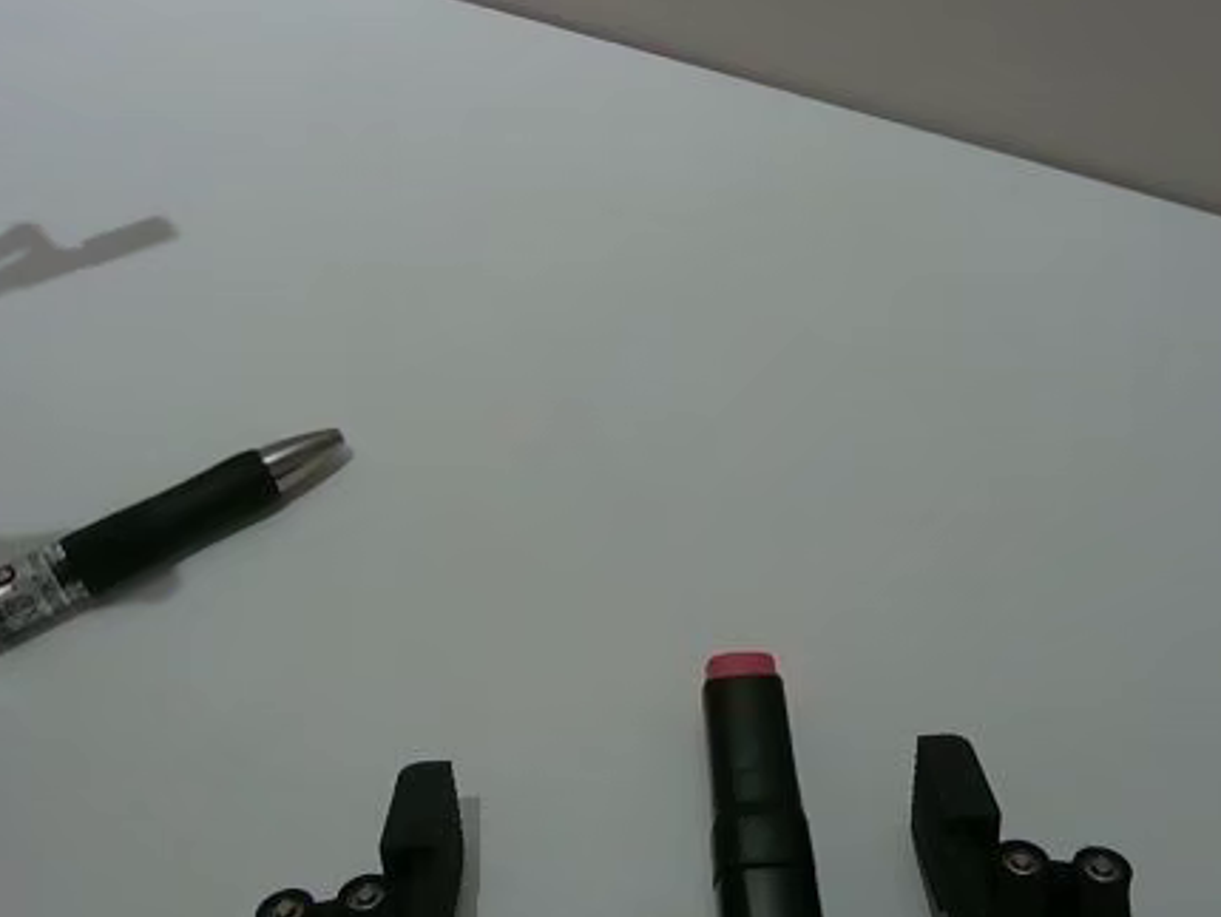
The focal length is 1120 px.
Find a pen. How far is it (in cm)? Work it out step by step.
Location: (46, 586)
Edges: (26, 554), (58, 618)
Apparent size = sqrt((58 - 26)^2 + (618 - 554)^2) = 72 px
Actual size: about 1.3 cm
Depth = focal length * actual size / apparent size = 1120 * 1.3 / 72 = 20.2 cm
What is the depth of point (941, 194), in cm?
29.8
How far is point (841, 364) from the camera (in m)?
0.259
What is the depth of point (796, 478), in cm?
23.8
